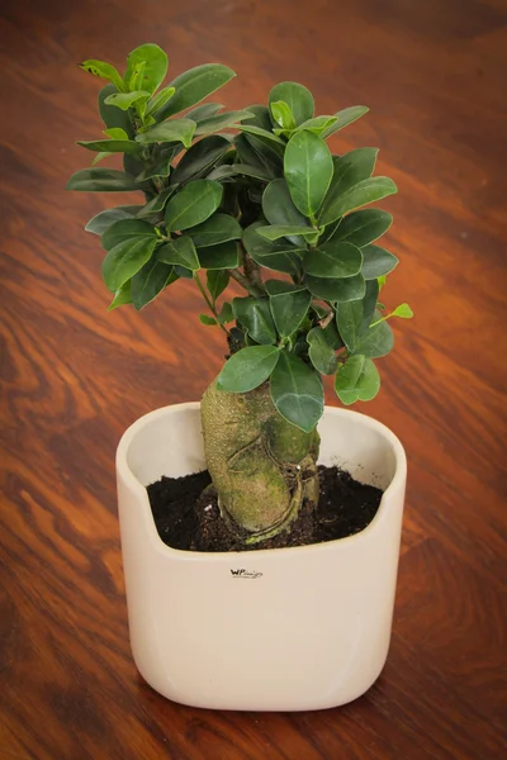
> What's the depth to the pot rim in centimetres? Number only.
88.8
> What's the camera depth reading for the surface at (176, 299) in centimetres? Number only.
127.6
> Could you tell me how far apart the thick swollen trunk located at (257, 461) and the white ceramic pot located at (259, 590) really are in centimetres? Number only.
6.6
> Guess how far the white ceramic pot located at (259, 590) is from the lens. (Unit: centimetres) Number only.
89.6
> Depth to the potted plant, please. (Unit: centimetres) Number only.
90.0
> Is the leaf cluster out past 58 cm from the camera?
yep
> What is the depth value of the thick swollen trunk located at (257, 461) in centimetres? Number only.
91.7
> At what distance from the camera does the surface at (432, 523) appear in centimetres? Number only.
107.9
